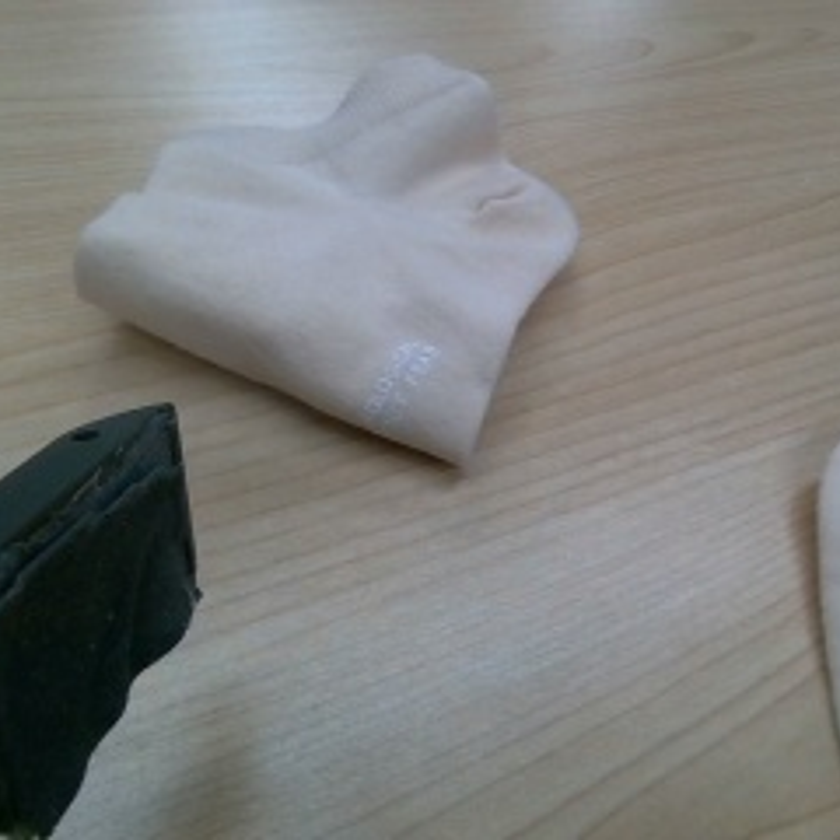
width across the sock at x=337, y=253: 0.08 m
